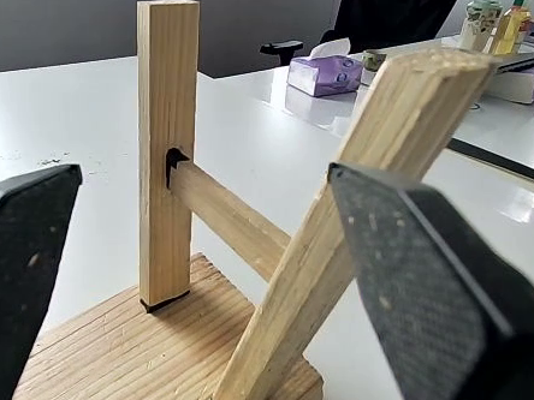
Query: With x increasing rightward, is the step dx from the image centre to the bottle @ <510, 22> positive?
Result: Yes
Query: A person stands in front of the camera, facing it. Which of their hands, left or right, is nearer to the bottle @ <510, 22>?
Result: Left
